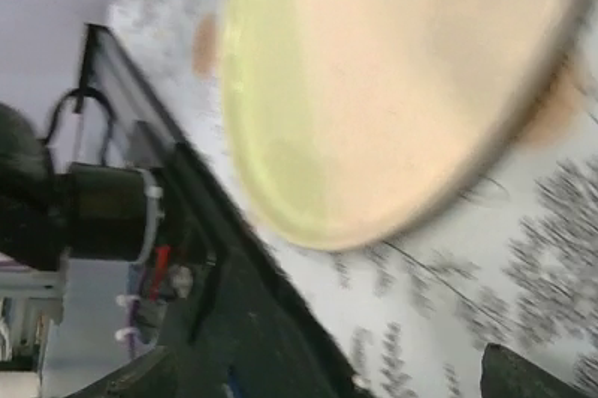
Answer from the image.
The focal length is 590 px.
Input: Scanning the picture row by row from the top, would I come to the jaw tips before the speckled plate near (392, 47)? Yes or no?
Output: No.
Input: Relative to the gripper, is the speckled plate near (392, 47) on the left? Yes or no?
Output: No.
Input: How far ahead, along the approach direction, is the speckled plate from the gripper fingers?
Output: 11.9 cm.
